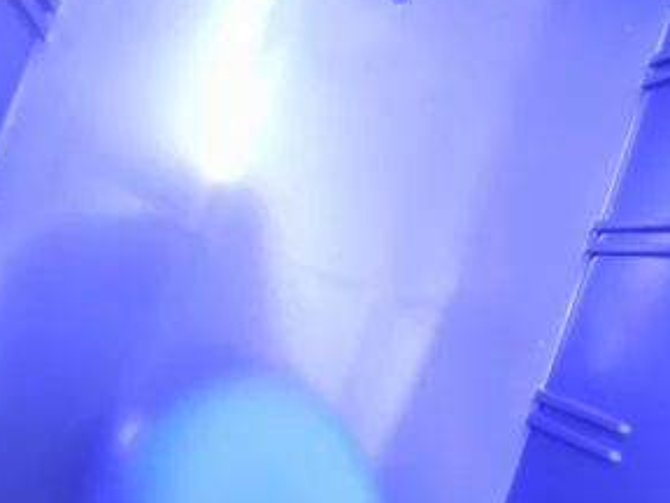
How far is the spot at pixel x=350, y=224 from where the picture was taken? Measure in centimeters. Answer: About 17.8 centimeters.
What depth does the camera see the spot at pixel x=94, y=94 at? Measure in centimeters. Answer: About 16.8 centimeters from the camera.
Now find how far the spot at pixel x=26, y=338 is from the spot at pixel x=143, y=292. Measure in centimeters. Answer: Roughly 2.5 centimeters.
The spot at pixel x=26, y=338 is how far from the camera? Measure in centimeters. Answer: About 15.7 centimeters.
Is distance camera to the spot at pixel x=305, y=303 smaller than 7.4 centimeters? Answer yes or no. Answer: No
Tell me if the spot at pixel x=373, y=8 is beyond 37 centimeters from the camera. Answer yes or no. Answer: No
